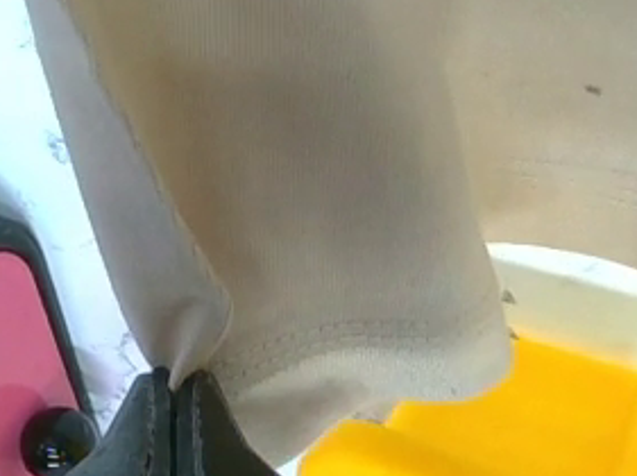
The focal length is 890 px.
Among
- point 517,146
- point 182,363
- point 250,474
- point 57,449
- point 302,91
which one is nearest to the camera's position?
point 250,474

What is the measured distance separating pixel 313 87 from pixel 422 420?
0.085m

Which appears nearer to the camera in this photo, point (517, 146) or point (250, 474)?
point (250, 474)

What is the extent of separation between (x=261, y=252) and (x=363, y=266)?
2.0 cm

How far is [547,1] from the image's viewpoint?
6.95 inches

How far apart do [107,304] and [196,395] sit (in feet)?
0.651

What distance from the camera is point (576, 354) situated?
0.748 feet

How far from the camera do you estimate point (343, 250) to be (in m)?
0.172

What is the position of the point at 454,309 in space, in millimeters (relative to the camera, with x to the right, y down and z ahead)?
(26, 14, 178)

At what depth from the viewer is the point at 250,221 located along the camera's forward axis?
16.6 centimetres

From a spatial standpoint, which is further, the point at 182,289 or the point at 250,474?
the point at 182,289

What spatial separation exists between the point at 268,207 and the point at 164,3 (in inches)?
1.64

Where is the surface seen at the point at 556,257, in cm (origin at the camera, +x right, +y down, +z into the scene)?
(5.4, 0.5, 21.4)

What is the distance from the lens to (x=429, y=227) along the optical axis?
0.175 meters

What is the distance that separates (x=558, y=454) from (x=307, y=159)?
87mm

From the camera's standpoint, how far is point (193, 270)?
15.2 cm

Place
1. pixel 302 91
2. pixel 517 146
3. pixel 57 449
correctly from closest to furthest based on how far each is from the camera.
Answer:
pixel 302 91 → pixel 517 146 → pixel 57 449

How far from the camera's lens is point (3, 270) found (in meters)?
0.296

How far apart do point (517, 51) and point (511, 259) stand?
0.182ft

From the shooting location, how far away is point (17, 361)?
1.041 ft

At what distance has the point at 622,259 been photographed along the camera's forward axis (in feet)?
0.666

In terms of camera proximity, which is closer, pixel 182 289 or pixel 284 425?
pixel 182 289

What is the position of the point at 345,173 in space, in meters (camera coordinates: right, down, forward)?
(0.005, -0.012, 0.171)
